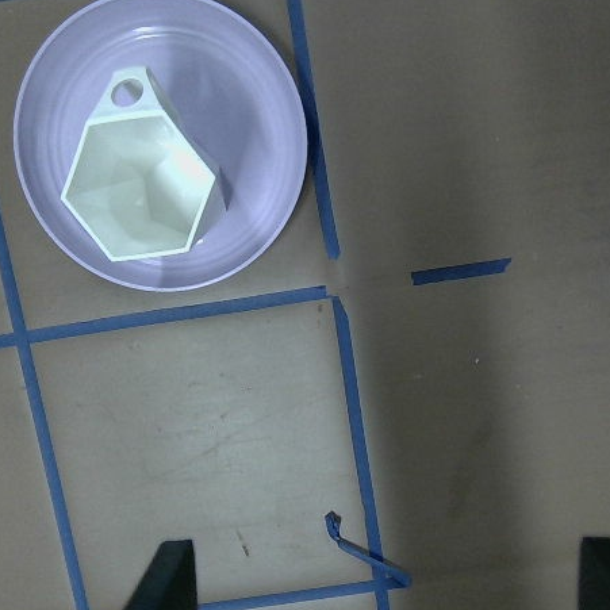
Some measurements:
[request] How big is the gap between the gripper tips and the handle located at (129, 89)?
[reply] ~0.312m
